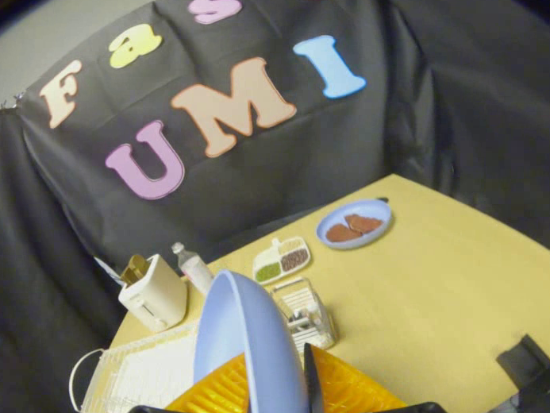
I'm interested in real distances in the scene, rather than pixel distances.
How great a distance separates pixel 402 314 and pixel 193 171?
0.869 m

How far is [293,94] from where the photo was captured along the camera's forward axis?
85.6 centimetres

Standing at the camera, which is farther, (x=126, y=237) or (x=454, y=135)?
(x=126, y=237)

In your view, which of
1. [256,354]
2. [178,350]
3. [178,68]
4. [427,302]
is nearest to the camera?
[256,354]

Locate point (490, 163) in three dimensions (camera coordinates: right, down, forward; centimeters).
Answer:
(77.1, -22.6, 69.9)

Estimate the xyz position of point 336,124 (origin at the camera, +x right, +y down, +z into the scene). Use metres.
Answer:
(0.216, -0.352, 0.894)

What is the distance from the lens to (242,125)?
900mm

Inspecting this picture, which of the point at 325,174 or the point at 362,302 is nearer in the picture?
the point at 362,302

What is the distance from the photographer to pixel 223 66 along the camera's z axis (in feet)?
2.673

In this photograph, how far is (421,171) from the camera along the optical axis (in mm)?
886

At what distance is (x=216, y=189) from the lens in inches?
38.64

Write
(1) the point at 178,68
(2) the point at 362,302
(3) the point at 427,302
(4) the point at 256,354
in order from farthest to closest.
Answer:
(1) the point at 178,68
(2) the point at 362,302
(3) the point at 427,302
(4) the point at 256,354

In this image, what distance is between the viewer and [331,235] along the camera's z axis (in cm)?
68.0

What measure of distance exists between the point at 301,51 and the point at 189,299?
104.9cm

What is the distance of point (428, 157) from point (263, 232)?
739 millimetres

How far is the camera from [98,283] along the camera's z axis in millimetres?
951

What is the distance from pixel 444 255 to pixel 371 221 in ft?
0.779

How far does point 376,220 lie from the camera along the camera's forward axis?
0.647m

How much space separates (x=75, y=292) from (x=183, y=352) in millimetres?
741

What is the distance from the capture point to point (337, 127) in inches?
35.32

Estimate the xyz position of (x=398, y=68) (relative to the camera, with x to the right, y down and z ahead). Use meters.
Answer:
(0.443, -0.628, 0.774)

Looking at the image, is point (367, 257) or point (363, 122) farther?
point (363, 122)

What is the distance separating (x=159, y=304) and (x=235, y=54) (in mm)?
975
